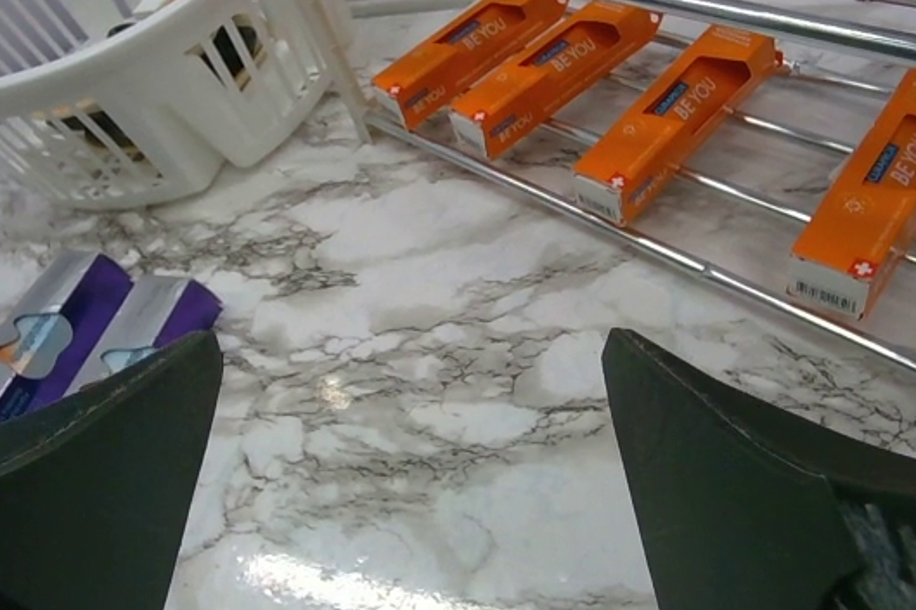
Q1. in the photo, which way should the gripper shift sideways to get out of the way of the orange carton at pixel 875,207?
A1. left

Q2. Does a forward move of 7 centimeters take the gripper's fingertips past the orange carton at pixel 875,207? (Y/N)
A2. N

